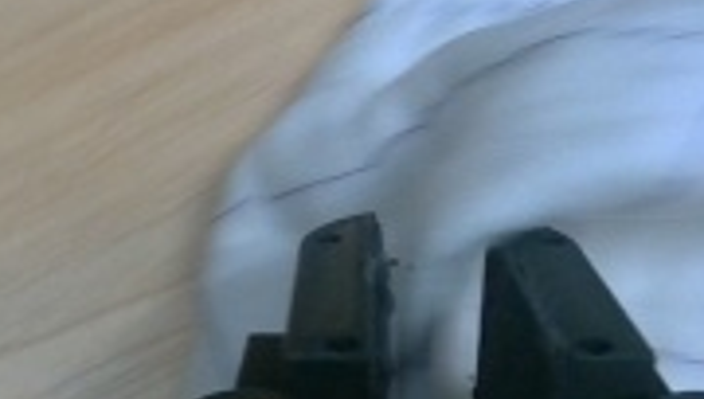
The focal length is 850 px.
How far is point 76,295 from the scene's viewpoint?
137 mm

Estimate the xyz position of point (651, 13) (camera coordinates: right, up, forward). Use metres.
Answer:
(0.042, 0.026, 0.122)

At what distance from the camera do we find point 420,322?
0.336 feet

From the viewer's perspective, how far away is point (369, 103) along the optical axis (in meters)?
0.148

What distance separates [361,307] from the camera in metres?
0.084

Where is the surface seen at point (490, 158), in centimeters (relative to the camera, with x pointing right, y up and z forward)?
(1.7, 0.5, 10.7)

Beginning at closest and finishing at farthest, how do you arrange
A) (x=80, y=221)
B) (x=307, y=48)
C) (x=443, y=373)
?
1. (x=443, y=373)
2. (x=80, y=221)
3. (x=307, y=48)

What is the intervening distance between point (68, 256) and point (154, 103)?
0.108 feet

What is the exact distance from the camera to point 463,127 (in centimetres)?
11.6

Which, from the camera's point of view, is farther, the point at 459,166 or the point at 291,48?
the point at 291,48

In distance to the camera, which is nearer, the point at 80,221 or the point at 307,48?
the point at 80,221

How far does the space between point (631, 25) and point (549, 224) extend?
0.111ft

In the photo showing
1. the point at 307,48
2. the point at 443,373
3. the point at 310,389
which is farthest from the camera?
the point at 307,48

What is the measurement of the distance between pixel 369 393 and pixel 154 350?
0.066 metres

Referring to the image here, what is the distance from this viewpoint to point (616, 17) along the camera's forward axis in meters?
0.123

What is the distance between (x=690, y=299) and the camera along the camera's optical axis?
0.129 metres

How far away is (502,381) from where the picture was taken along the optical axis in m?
0.087

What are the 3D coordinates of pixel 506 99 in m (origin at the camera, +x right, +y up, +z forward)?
(0.020, 0.013, 0.114)

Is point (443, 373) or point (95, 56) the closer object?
point (443, 373)

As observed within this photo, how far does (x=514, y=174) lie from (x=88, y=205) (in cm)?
7.7

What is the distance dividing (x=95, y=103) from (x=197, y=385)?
0.187 feet

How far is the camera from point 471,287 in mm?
101

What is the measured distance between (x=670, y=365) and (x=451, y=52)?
64mm
